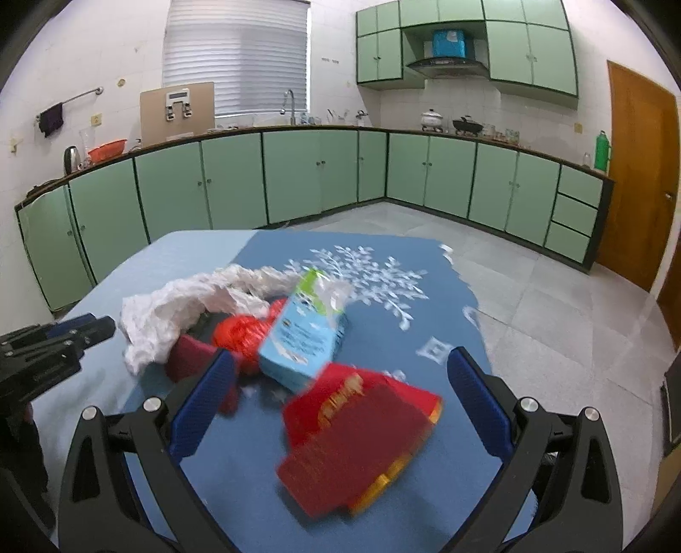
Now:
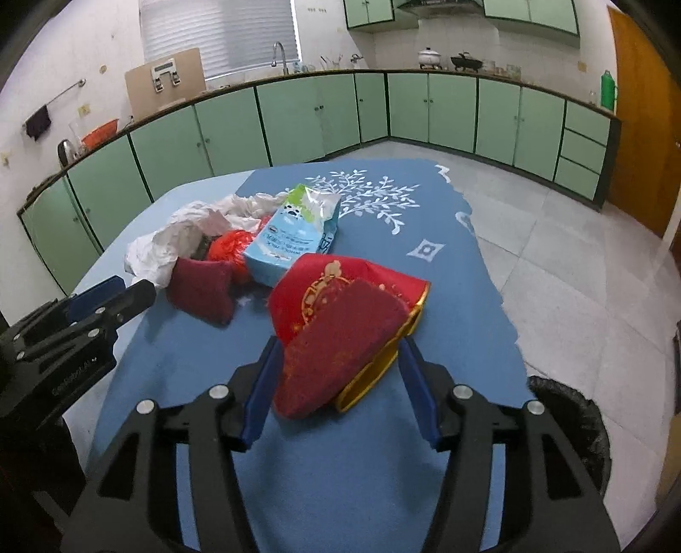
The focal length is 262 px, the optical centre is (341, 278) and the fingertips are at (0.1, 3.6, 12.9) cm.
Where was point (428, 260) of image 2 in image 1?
[437, 362]
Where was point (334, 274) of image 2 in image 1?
[353, 388]
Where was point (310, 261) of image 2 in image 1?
[330, 373]
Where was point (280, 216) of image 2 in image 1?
[293, 307]
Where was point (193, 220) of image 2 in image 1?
[199, 296]
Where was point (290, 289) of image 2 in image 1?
[309, 401]
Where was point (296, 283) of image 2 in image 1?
[316, 395]
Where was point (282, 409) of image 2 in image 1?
[299, 504]
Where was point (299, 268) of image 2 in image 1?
[319, 380]
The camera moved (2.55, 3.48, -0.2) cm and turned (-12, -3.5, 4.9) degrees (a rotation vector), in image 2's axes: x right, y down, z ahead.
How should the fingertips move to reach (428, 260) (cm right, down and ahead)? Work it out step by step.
Same point in image 1: (437, 362)
Lens distortion: too large to triangulate
Estimated depth ≈ 20.8 cm
Right of the camera ≈ 7.2 cm
Down from the camera ≈ -1.5 cm
Offset = (right, down, depth) - fingertips = (7.2, -1.5, 20.8) - (0.1, 3.6, 12.9) = (7.1, -5.1, 7.9) cm
Between the fingers? no
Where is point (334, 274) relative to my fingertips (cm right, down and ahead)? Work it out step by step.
Same point in image 1: (353, 388)
Lens distortion: too large to triangulate
Estimated depth ≈ 15.3 cm
Right of the camera = (x - centre x) · depth / focal length = (334 - 341) · 15.3 / 262 = -0.4 cm
Down from the camera = (y - centre y) · depth / focal length = (274 - 278) · 15.3 / 262 = -0.2 cm
Offset = (right, down, depth) - fingertips = (-0.4, -0.2, 15.3) - (0.1, 3.6, 12.9) = (-0.5, -3.8, 2.4) cm
Between the fingers? no
